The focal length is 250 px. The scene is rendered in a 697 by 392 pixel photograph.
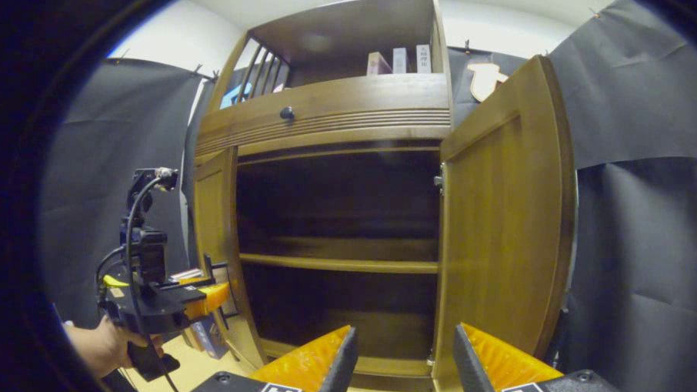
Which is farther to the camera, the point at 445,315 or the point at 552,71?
the point at 445,315

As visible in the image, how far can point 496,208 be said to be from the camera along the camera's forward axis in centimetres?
15.0

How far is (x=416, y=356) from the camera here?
0.423 meters

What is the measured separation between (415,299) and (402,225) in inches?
10.31

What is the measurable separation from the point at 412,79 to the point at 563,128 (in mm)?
359

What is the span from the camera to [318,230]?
0.758 meters

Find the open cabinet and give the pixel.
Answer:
(341, 258)

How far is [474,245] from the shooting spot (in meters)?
0.200

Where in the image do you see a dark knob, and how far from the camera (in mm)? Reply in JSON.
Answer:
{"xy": [285, 113], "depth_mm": 413}

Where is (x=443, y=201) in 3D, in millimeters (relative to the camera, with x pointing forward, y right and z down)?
(338, 136, 7)

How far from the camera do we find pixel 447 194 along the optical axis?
0.321 metres

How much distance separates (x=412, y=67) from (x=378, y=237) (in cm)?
61.0

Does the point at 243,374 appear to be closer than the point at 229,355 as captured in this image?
Yes

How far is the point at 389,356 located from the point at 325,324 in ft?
0.785

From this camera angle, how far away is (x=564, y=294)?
0.226 ft

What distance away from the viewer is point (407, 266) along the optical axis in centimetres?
38.9

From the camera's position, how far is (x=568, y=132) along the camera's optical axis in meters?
0.071

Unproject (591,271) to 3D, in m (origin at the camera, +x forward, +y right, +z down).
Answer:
(0.483, 0.798, 0.255)
